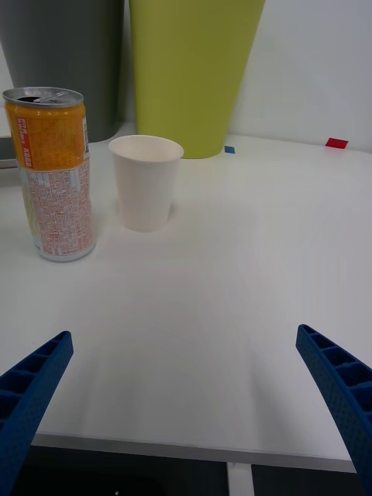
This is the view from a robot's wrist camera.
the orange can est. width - 5 cm
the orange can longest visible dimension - 14 cm
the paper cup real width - 6 cm
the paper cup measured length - 10 cm
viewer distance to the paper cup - 28 cm
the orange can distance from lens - 22 cm
